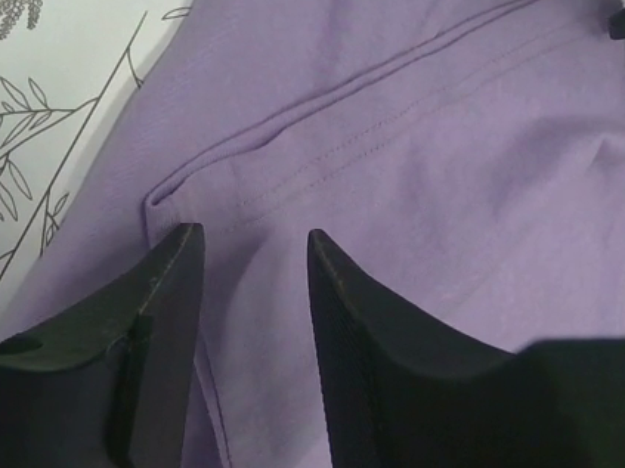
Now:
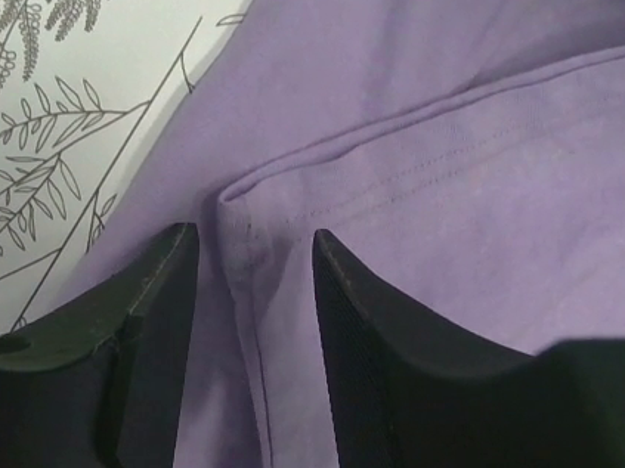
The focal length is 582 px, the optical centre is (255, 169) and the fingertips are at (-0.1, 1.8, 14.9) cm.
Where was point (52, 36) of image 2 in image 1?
out of view
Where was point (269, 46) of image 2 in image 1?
[216, 38]
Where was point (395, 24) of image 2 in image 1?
[339, 12]
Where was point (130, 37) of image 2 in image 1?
[75, 34]
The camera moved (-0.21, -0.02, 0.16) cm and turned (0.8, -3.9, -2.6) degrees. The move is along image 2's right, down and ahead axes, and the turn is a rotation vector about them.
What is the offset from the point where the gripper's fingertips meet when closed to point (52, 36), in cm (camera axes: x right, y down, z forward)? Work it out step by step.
Same point in image 1: out of view, so can't triangulate
Depth ≈ 13.7 cm
Right of the camera = (x − centre x) × depth / focal length = (52 − 255) × 13.7 / 582 = -4.8 cm
Down from the camera = (y − centre y) × depth / focal length = (36 − 169) × 13.7 / 582 = -3.1 cm
From the fingertips = (right, down, depth) − fingertips = (-4.8, -3.1, 13.7) − (-0.1, 1.8, 14.9) = (-4.7, -4.9, -1.2) cm
Between the fingers? no
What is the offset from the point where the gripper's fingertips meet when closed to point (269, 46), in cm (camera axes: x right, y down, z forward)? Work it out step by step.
Same point in image 1: (216, 38)
Lens distortion: small
With the camera's turn undone = (216, 38) rotated by (-0.8, 3.9, 2.6) degrees = (261, 46)
Disparity in x = 261 − 269 = -8 px, too small to triangulate
Depth ≈ 15.8 cm
Right of the camera = (x − centre x) × depth / focal length = (269 − 255) × 15.8 / 582 = 0.4 cm
Down from the camera = (y − centre y) × depth / focal length = (46 − 169) × 15.8 / 582 = -3.3 cm
From the fingertips = (right, down, depth) − fingertips = (0.4, -3.3, 15.8) − (-0.1, 1.8, 14.9) = (0.5, -5.1, 0.9) cm
Between the fingers? no
